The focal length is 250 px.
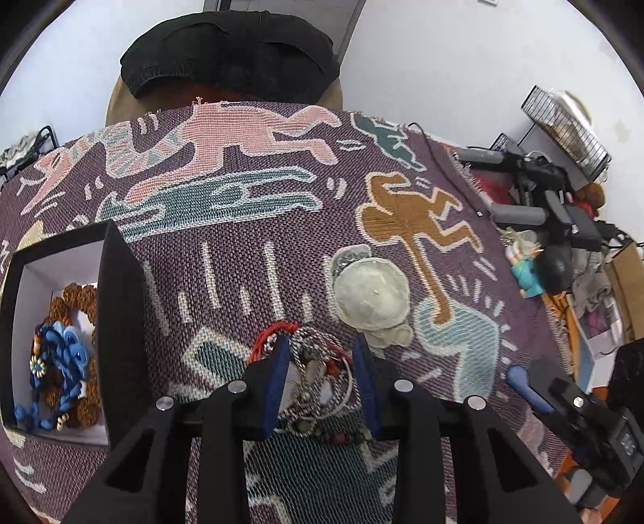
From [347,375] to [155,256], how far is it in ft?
0.528

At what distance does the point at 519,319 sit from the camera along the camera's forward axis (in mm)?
228

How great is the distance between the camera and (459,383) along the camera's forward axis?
169 mm

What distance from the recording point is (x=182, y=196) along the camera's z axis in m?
0.187

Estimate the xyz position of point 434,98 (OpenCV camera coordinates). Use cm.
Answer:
(45.8, -72.6, 73.9)

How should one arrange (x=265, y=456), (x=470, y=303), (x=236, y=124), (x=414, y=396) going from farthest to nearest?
(x=236, y=124), (x=470, y=303), (x=265, y=456), (x=414, y=396)

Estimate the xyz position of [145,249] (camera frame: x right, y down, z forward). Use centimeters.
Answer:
(-13.6, -2.0, 15.5)

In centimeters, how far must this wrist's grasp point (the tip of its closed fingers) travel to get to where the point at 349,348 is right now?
4.0

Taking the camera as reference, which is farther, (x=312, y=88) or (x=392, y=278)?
(x=312, y=88)

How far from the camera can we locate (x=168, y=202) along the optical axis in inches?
7.11

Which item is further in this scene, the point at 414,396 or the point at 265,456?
the point at 265,456

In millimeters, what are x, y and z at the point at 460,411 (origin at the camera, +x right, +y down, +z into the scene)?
(49, 48, 68)

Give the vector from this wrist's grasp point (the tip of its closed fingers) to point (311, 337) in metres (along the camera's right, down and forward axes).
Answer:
(-0.006, 0.004, 0.020)

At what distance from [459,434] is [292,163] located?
0.867 feet

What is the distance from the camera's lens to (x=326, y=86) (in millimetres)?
410

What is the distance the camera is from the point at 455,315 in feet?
0.664

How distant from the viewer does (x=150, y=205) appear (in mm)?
174

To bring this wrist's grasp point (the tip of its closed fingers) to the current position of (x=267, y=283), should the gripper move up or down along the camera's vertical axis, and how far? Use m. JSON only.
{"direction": "up", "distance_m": 0.030}

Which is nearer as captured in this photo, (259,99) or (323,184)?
(323,184)

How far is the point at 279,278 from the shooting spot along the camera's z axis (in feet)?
0.574

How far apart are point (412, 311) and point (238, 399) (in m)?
0.158

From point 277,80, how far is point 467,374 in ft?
1.792

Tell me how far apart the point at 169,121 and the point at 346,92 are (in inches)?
55.74

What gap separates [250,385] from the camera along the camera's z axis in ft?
0.264

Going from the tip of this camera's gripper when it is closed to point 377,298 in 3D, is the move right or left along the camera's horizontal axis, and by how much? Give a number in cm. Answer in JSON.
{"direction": "right", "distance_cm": 4.0}

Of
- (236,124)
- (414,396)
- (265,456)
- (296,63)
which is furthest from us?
(296,63)
